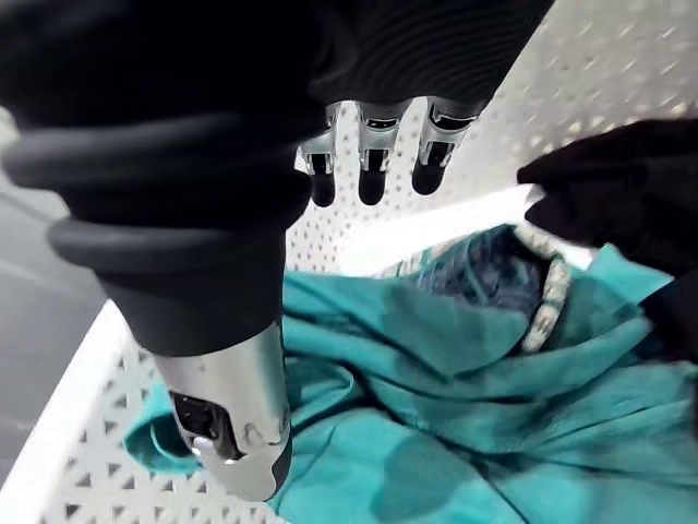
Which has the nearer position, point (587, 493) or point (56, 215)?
point (587, 493)

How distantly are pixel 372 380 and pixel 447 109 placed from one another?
0.124 metres

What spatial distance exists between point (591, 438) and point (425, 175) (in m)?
0.141

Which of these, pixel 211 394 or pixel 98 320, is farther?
pixel 98 320

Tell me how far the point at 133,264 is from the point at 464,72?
6.8 centimetres

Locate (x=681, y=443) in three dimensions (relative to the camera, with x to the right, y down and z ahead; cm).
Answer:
(14.7, 7.2, 13.7)

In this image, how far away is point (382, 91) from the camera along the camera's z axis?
0.220 feet

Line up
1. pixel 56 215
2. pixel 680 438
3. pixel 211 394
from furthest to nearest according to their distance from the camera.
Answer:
pixel 56 215
pixel 680 438
pixel 211 394

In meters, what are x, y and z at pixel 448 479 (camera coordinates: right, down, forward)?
(0.050, 0.092, 0.149)

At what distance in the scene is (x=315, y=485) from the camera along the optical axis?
0.486 feet

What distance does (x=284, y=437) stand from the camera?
0.249 ft

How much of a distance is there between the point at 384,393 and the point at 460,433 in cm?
4.0

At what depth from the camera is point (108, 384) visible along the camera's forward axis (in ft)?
0.453

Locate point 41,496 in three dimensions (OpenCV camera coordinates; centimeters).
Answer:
(-10.5, 7.8, 11.4)

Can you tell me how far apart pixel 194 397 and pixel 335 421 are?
0.108 metres

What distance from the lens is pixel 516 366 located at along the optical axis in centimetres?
16.3

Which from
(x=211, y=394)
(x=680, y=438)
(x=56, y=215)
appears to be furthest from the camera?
(x=56, y=215)

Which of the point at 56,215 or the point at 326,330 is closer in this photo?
the point at 326,330

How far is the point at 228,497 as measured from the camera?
0.161 meters

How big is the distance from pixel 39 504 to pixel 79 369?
0.048 meters

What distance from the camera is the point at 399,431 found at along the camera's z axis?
157 millimetres

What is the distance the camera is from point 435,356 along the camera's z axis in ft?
0.547

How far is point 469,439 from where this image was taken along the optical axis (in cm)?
15.6
